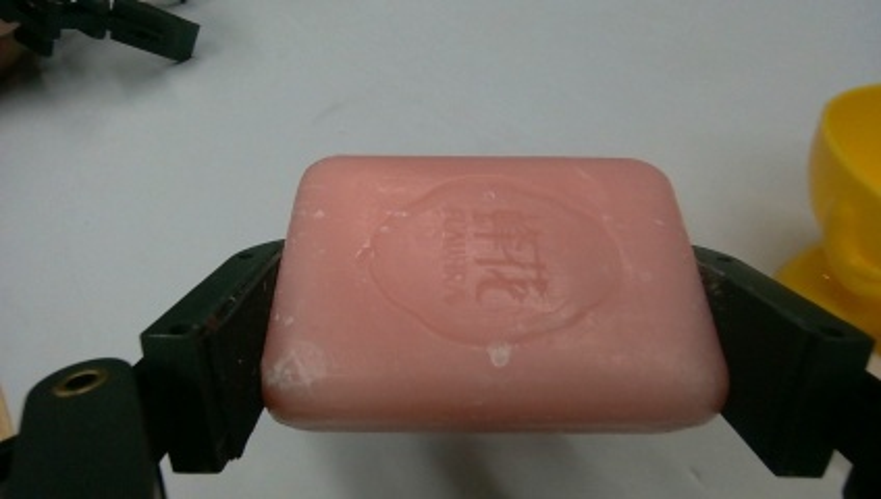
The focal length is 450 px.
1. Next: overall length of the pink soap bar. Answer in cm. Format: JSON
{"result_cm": 7.2}
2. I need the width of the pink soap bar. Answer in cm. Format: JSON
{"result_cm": 5.0}
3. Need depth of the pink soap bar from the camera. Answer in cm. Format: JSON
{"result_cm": 7.3}
